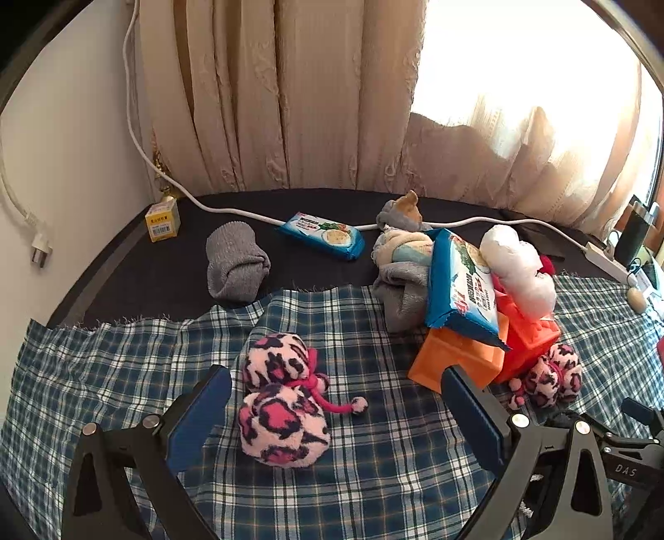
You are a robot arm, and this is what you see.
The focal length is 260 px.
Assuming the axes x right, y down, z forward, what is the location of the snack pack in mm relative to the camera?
(-15, -63, 285)

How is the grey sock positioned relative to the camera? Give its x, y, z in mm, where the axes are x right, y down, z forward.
(-85, -22, 204)

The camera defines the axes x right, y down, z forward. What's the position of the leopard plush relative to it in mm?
(-27, 61, 119)

